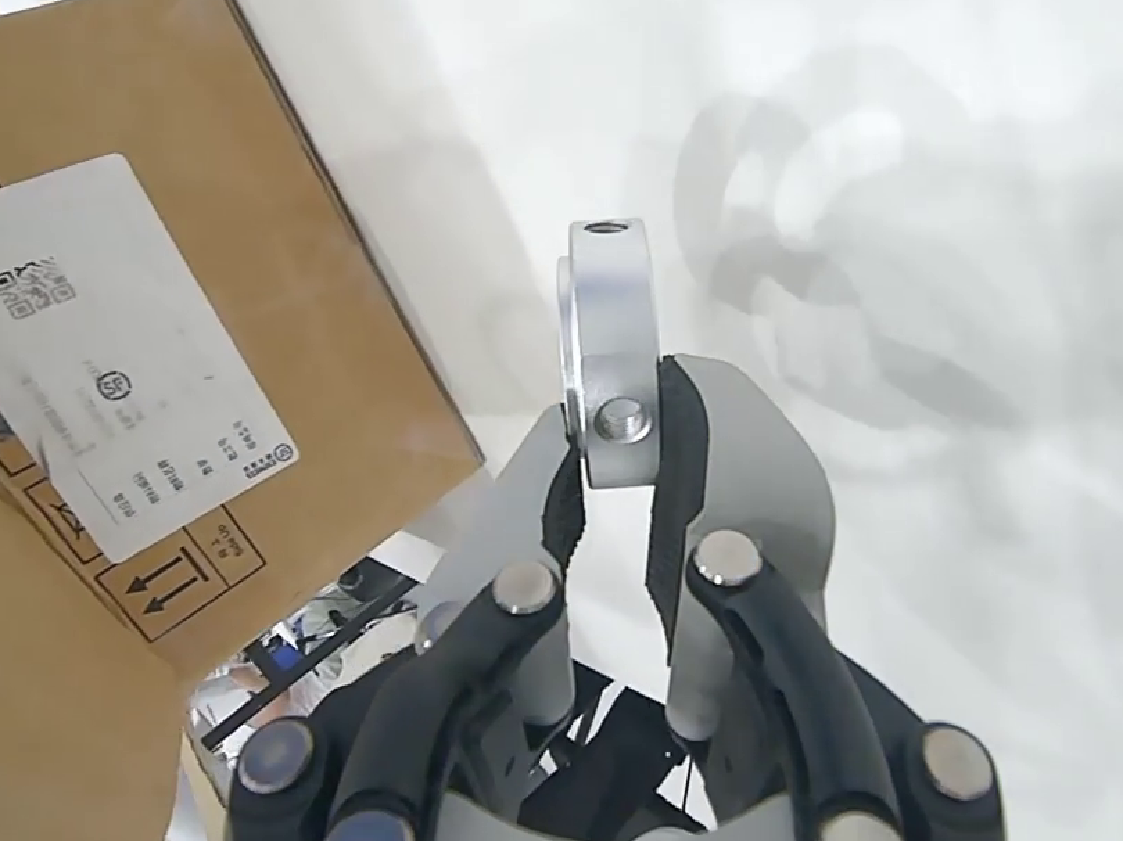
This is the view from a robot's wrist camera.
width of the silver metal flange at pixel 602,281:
1.6 cm
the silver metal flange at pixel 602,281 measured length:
4.6 cm
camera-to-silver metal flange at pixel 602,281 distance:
11.3 cm
